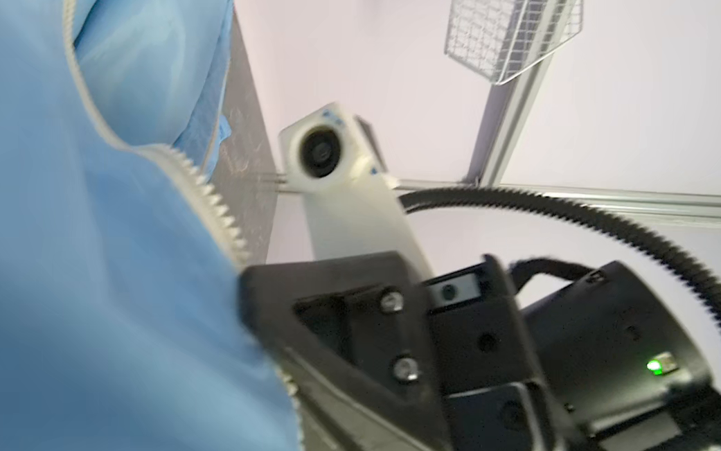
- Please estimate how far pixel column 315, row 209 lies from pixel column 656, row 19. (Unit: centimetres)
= 61.6
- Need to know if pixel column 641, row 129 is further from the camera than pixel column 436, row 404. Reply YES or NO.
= YES
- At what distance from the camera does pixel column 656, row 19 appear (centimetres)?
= 64.6
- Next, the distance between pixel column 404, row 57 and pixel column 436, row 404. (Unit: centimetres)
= 63.4
